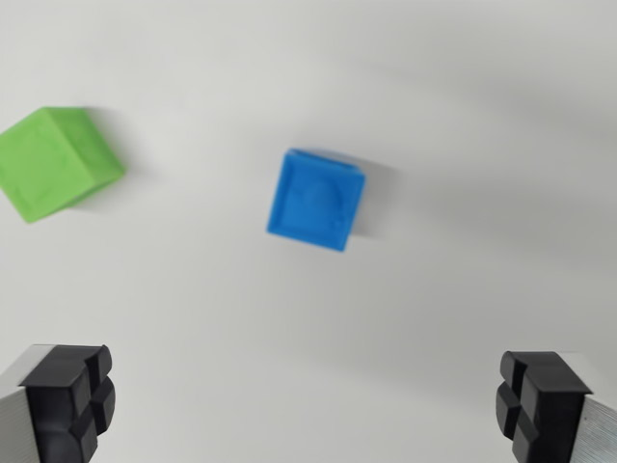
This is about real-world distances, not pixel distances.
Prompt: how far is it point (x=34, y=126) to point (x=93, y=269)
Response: 11.9 cm.

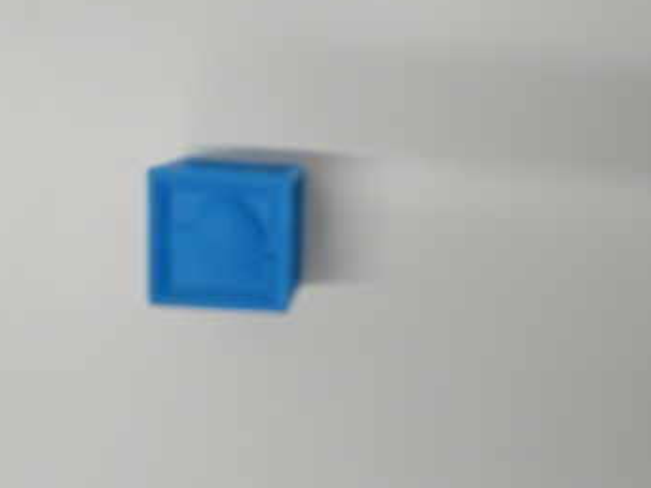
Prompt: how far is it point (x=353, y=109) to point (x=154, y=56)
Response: 8.5 cm.

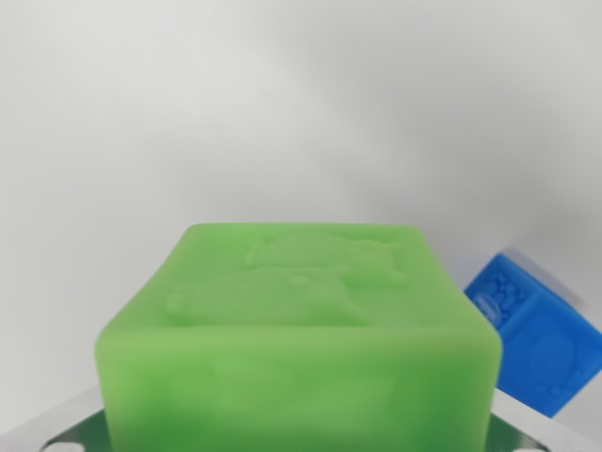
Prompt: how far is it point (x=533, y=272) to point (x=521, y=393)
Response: 7.0 cm.

